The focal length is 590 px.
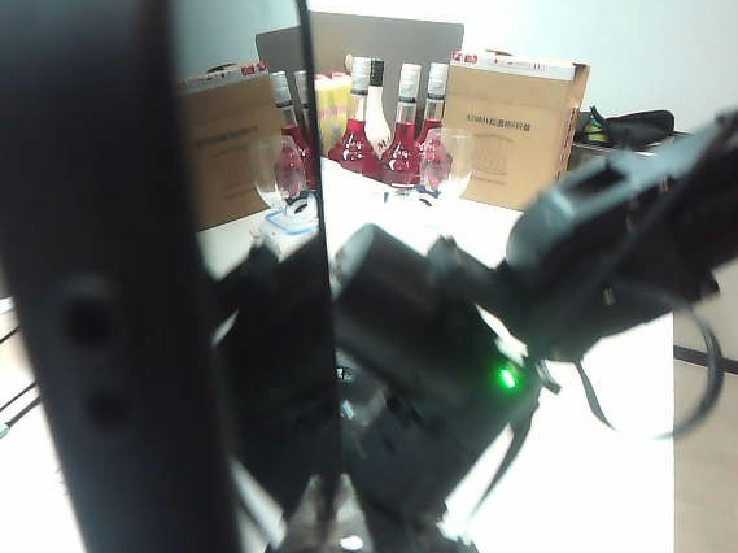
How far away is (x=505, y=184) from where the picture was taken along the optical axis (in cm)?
121.3

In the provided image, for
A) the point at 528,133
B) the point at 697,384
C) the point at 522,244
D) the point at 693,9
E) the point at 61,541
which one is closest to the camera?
the point at 522,244

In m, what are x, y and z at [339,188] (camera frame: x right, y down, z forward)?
(-0.043, -0.127, 0.849)

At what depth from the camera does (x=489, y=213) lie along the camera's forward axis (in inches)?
46.60

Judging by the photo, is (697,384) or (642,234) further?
(697,384)

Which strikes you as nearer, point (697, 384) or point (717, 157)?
point (717, 157)

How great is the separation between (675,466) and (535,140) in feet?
3.451

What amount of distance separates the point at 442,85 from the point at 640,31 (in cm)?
109.1

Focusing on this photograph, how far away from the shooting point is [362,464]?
26.7 cm

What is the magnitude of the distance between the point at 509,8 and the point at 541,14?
0.334 feet

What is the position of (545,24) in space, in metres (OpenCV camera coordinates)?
(0.543, -0.777, 1.825)

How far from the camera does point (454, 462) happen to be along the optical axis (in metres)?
0.254

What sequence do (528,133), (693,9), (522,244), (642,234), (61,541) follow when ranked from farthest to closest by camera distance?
1. (693,9)
2. (528,133)
3. (61,541)
4. (522,244)
5. (642,234)

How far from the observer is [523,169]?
118.8 centimetres

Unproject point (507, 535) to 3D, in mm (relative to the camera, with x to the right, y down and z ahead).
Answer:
(104, 194, 445)

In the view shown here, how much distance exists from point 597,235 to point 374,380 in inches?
4.15

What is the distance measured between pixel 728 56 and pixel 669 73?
15.3 centimetres

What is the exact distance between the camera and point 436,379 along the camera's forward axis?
23.4 cm

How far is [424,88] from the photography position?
964 millimetres

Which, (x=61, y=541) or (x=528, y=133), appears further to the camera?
(x=528, y=133)

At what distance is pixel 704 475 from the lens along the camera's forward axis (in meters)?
1.607

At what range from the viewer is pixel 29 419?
51.3 centimetres

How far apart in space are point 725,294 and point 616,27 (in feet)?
3.152
